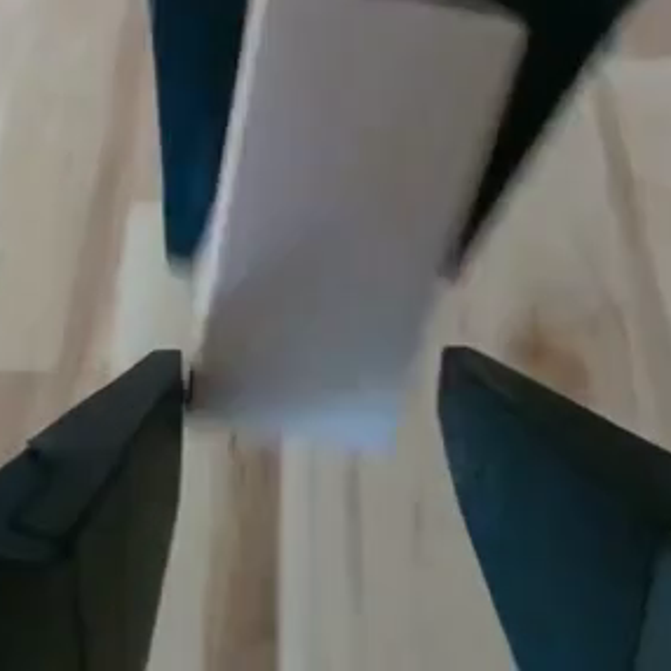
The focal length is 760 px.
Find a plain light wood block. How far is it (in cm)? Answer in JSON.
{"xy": [378, 57], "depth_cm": 8.4}
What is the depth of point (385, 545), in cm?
17.1
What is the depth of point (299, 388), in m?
0.105
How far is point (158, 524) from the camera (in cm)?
8.7
